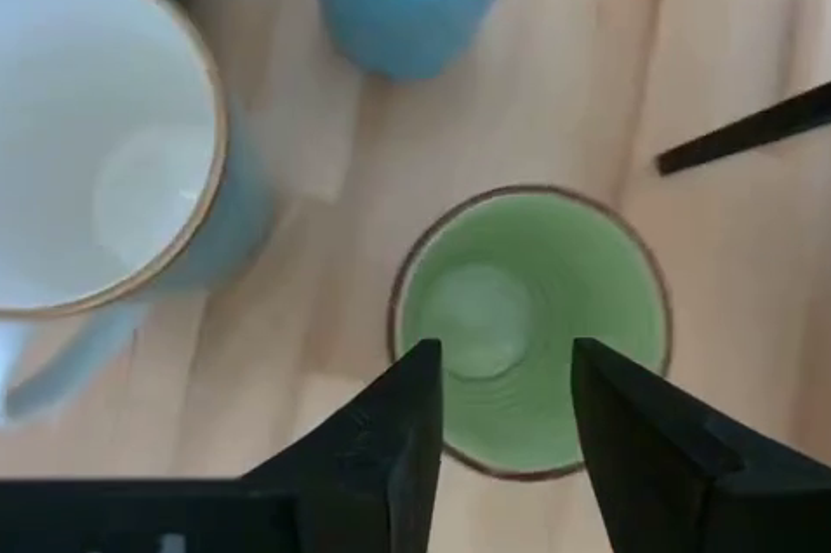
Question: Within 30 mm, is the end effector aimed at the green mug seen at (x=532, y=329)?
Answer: nope

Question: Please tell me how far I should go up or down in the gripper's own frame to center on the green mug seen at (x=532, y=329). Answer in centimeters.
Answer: 6.5 cm down.

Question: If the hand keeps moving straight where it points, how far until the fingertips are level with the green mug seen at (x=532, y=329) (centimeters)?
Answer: 13.8 cm forward.

